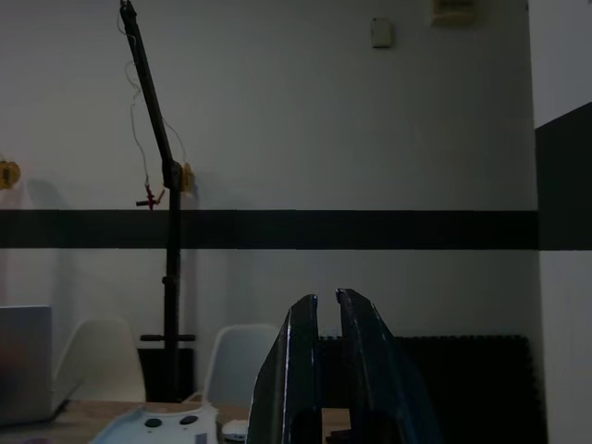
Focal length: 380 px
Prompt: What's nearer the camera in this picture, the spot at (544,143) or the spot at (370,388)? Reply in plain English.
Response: The closer one is the spot at (370,388).

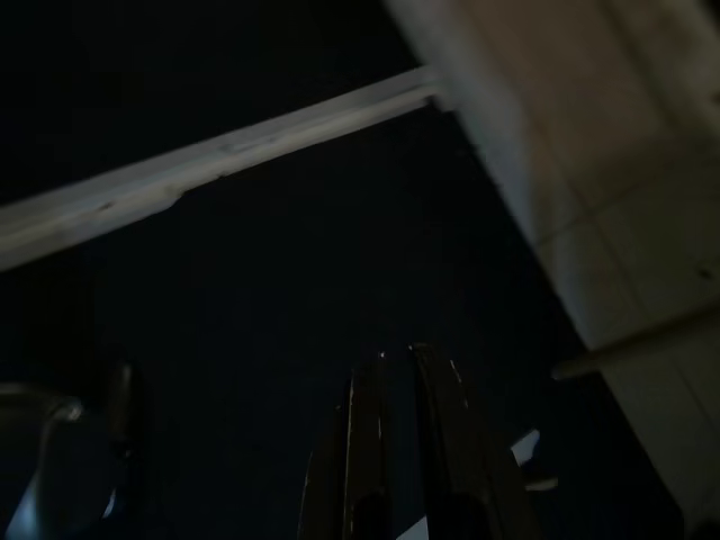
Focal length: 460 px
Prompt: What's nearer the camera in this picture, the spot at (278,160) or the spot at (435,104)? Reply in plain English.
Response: The closer one is the spot at (278,160).

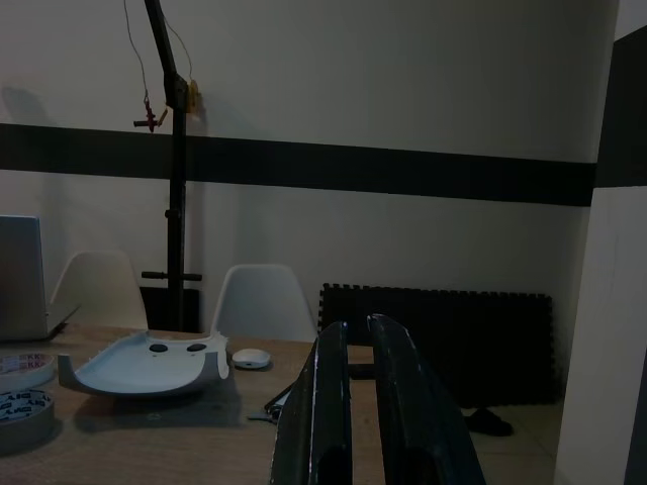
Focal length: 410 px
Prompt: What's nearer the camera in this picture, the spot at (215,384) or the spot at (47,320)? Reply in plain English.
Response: The closer one is the spot at (215,384).

